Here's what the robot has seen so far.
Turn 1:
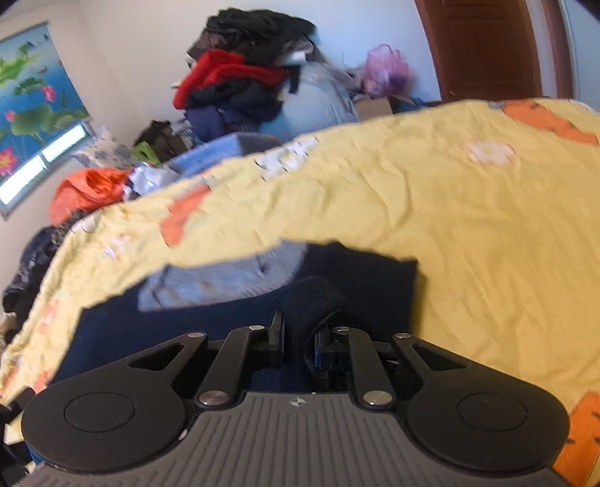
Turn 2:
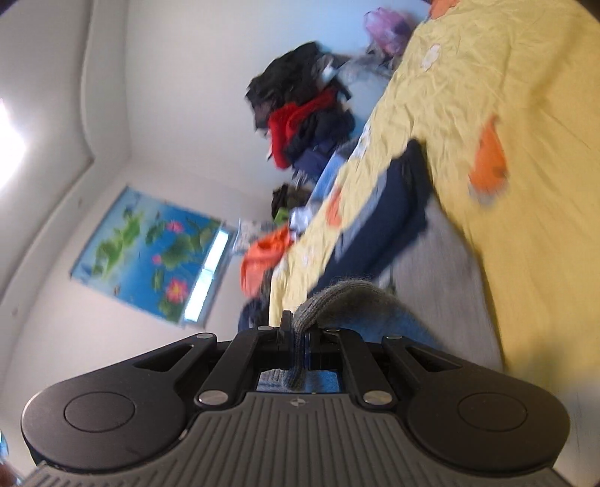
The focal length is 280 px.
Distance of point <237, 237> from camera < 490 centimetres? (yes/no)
yes

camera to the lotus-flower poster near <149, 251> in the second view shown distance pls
About 255.6 centimetres from the camera.

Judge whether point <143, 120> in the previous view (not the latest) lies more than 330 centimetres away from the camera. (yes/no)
no

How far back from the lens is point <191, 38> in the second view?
Roughly 181.2 centimetres from the viewpoint.

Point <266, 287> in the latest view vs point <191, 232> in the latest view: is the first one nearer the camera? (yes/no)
yes

